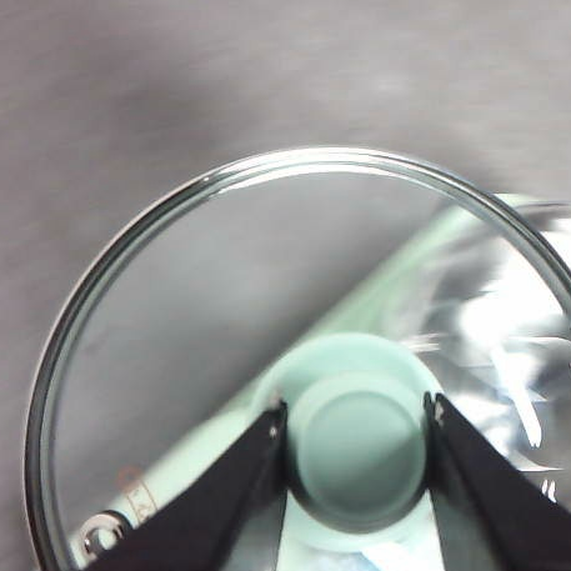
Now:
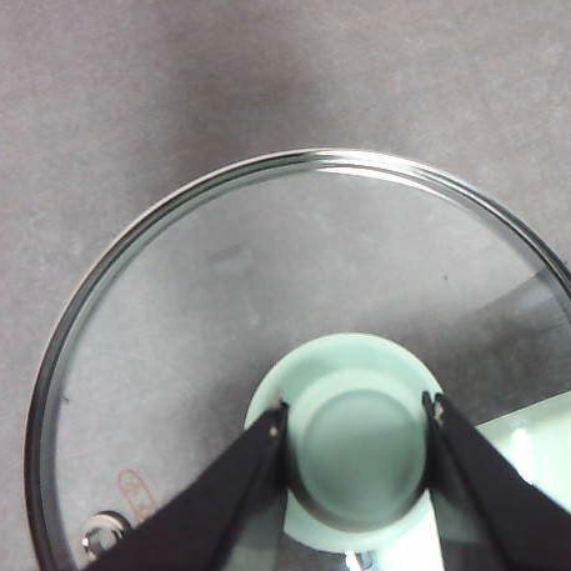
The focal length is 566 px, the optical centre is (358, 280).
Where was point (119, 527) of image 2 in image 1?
moved
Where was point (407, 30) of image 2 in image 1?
out of view
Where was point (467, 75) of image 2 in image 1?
[38, 138]
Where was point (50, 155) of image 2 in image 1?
out of view
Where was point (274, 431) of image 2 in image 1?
on the gripper
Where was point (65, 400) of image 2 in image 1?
moved
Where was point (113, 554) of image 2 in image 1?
on the gripper
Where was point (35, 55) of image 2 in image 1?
out of view
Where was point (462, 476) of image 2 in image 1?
on the gripper
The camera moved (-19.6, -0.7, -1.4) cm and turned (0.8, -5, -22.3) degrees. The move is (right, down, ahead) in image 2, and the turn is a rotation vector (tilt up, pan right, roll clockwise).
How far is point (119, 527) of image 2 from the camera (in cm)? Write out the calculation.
Match in image 1: it moved, so can't triangulate
Depth ≈ 15.0 cm
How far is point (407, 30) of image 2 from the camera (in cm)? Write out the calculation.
Match in image 1: out of view, so can't triangulate
Depth ≈ 39.0 cm
